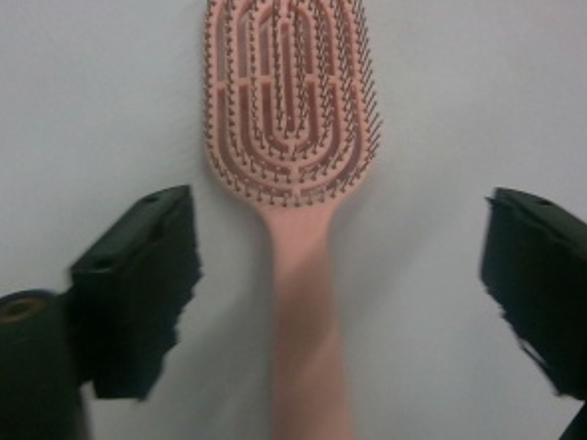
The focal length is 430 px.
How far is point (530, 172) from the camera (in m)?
0.197
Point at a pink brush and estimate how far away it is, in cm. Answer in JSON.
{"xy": [293, 120], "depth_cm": 18.4}
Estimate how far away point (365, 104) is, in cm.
19.4
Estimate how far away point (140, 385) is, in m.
0.075
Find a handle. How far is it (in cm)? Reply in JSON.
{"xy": [311, 415], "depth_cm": 14.6}
